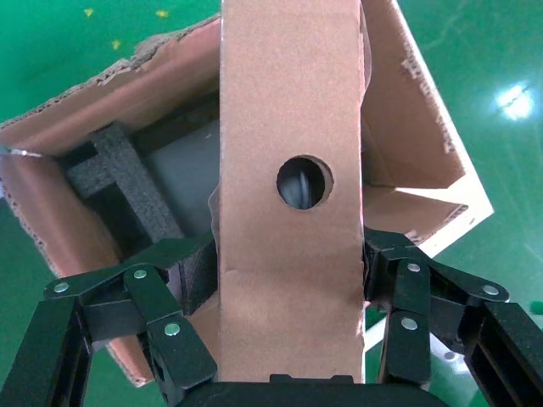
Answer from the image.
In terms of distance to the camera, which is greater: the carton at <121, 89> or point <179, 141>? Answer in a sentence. Point <179, 141> lies farther out.
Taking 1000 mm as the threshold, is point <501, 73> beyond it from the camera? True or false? False
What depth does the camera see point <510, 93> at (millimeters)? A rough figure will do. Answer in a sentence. I'd say 688 mm.
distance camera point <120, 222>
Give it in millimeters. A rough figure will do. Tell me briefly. 553 mm or so.
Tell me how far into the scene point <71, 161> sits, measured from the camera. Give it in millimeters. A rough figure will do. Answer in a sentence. It's about 493 mm away.
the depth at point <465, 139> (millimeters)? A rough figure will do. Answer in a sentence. The camera is 684 mm from point <465, 139>.
